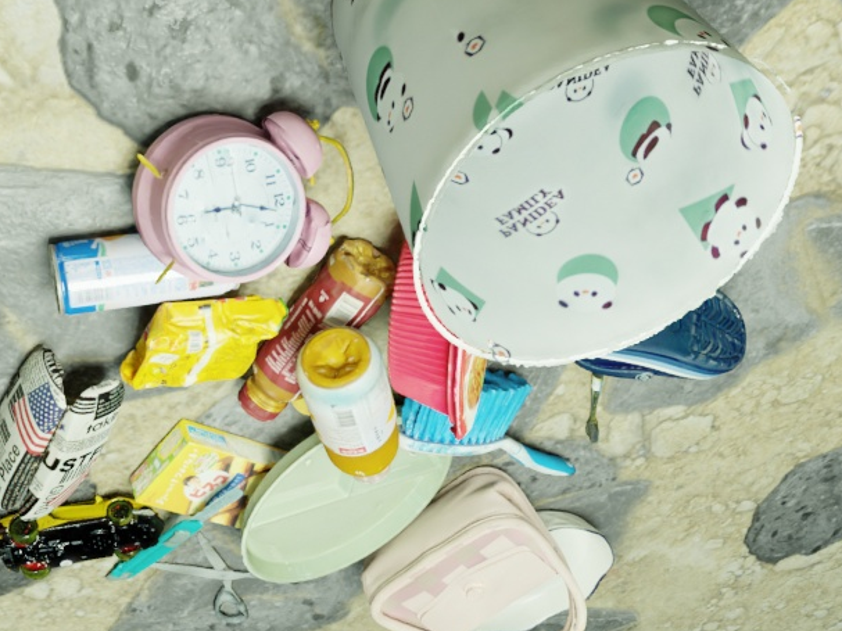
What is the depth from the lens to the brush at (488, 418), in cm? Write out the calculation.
Opposite edges: (401, 439), (575, 468)
Actual span parallel to the image plane ~ 16.7 cm
Span in pixels = sqrt((575 - 401)**2 + (468 - 439)**2) = 176 px
Focal length ~ 1270 px
Depth = focal length * actual span / span in pixels = 1270 * 16.7 / 176 = 120.5 cm
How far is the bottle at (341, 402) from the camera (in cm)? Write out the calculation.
Opposite edges: (329, 327), (368, 477)
Actual span parallel to the image plane ~ 12.6 cm
Span in pixels = sqrt((368 - 329)**2 + (477 - 327)**2) = 155 px
Depth = focal length * actual span / span in pixels = 1270 * 12.6 / 155 = 103.2 cm
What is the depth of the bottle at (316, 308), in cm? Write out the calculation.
Opposite edges: (378, 248), (253, 417)
Actual span parallel to the image plane ~ 17.2 cm
Span in pixels = sqrt((378 - 253)**2 + (417 - 248)**2) = 210 px
Depth = focal length * actual span / span in pixels = 1270 * 17.2 / 210 = 104.0 cm
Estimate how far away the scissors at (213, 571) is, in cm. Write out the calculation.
Opposite edges: (161, 557), (245, 619)
Actual span parallel to the image plane ~ 10.7 cm
Span in pixels = sqrt((245 - 161)**2 + (619 - 557)**2) = 104 px
Depth = focal length * actual span / span in pixels = 1270 * 10.7 / 104 = 130.7 cm
